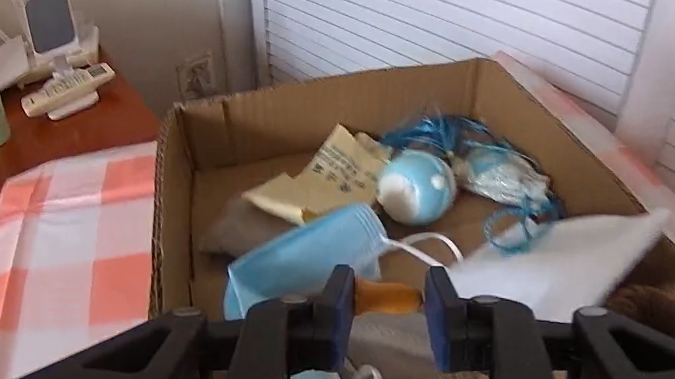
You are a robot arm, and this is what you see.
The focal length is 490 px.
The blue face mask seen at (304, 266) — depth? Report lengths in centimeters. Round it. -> 24 cm.
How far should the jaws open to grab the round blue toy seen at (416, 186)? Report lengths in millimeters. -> 48 mm or so.
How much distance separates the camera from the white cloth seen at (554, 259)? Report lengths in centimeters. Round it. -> 22 cm from the camera.
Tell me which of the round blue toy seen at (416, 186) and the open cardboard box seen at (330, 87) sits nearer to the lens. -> The round blue toy is in front.
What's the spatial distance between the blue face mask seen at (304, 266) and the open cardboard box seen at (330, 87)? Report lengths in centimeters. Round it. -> My estimate is 16 cm.
